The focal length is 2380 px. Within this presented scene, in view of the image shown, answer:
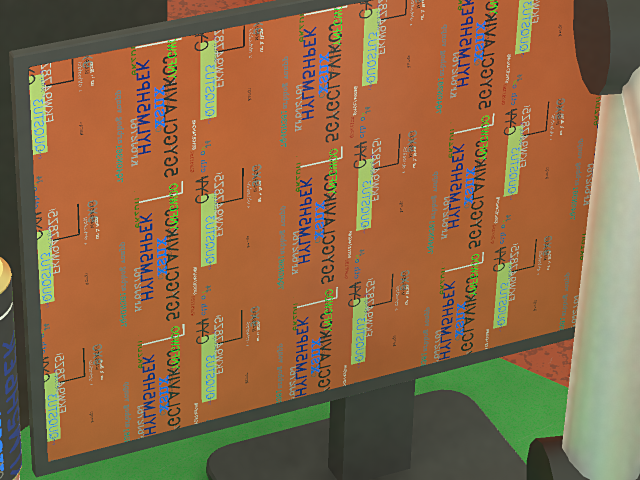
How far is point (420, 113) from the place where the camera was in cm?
156.3

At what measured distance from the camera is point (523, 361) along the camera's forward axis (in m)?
3.299

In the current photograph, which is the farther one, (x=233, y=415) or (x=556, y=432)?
(x=556, y=432)

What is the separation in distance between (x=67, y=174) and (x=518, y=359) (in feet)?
6.210

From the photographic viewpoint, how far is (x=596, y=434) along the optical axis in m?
1.479

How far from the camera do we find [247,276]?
61.97 inches

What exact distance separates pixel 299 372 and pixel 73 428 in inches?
6.45

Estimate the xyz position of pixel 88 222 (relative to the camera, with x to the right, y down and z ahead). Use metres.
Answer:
(-0.145, -0.011, 1.497)

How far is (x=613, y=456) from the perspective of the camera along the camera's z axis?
1.486 m

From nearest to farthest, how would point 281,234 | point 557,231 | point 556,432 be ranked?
point 281,234 → point 557,231 → point 556,432

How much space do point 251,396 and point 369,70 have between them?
9.93 inches

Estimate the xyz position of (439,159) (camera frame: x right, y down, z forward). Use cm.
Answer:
(8.0, -5.4, 159.1)

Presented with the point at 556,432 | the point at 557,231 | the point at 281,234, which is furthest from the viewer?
the point at 556,432

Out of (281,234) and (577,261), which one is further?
(577,261)

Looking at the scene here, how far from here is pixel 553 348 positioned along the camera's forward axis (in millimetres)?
3326

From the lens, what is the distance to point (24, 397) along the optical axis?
1976 millimetres

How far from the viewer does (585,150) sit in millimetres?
1642

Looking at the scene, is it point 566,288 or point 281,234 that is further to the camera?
point 566,288

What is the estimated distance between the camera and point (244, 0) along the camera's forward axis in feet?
13.631

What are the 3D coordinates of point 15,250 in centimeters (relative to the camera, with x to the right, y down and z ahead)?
(-24.2, 0.8, 189.3)

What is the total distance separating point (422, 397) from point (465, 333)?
0.482 feet

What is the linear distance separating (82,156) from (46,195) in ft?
0.109

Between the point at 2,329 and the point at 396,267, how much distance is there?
440 mm
